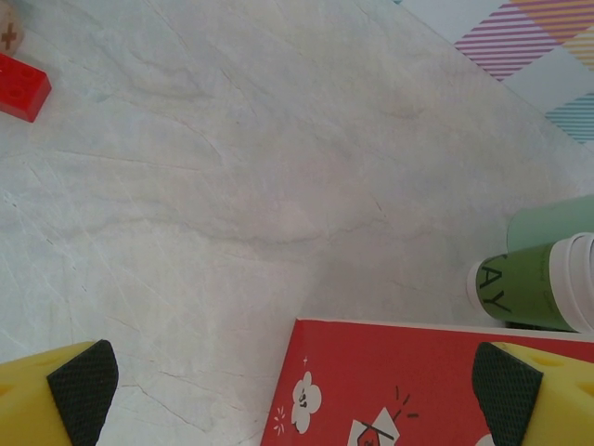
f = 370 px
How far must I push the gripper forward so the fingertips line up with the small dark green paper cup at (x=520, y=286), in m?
0.202m
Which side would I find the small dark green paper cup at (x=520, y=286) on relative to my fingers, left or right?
Right
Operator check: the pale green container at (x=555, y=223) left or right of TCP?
Right
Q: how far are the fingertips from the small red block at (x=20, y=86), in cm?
26.6cm
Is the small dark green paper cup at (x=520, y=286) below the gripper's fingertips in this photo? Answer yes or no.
No
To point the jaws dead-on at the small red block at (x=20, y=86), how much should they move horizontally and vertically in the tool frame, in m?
0.181m to the left; 0.049m up
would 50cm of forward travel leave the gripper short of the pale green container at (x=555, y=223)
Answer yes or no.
No
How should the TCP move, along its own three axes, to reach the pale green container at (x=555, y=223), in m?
0.284m to the right; 0.097m down; 0.281m forward
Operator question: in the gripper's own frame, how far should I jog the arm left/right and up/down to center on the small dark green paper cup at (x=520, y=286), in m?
0.208m to the right; 0.123m down
